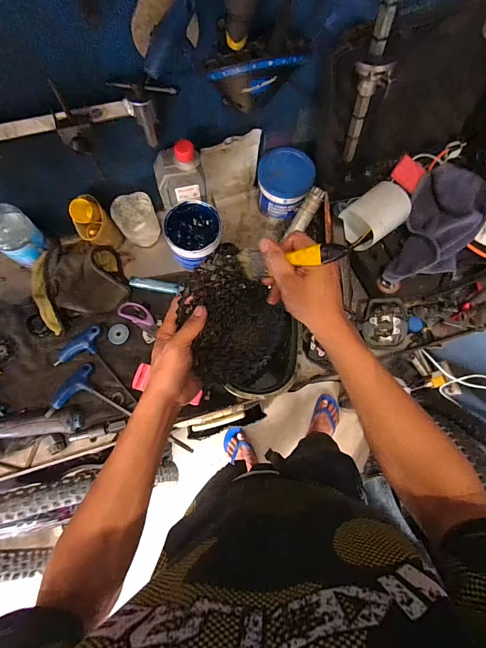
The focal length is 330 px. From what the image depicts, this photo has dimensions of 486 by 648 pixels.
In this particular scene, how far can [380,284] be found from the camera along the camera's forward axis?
584mm

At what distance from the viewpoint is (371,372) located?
0.37 metres

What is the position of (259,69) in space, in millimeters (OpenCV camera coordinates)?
(21, -327, 422)

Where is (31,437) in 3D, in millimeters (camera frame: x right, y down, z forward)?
(-355, 189, 551)

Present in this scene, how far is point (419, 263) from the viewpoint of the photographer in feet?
1.77

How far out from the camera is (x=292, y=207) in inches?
24.89

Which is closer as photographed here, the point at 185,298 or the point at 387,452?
the point at 387,452

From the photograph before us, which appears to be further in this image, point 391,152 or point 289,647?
point 391,152

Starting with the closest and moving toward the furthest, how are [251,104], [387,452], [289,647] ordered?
[289,647] < [387,452] < [251,104]

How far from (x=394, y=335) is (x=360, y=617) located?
1.498 ft

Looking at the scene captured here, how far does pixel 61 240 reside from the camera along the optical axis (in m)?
0.66

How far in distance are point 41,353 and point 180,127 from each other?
18.12 inches

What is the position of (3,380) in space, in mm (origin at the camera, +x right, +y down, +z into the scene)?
(-424, 100, 583)

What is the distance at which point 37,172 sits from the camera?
512 mm

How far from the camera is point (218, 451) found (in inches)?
52.26

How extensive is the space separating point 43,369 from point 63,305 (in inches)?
4.79

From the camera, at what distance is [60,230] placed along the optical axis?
2.021 ft

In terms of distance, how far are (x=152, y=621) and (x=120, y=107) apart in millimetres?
555

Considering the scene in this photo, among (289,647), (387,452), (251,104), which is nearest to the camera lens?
(289,647)

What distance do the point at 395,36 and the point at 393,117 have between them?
13.1 centimetres

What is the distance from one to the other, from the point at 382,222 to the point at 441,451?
0.38 metres

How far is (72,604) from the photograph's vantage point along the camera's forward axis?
1.071 ft

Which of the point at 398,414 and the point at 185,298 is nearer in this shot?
the point at 398,414
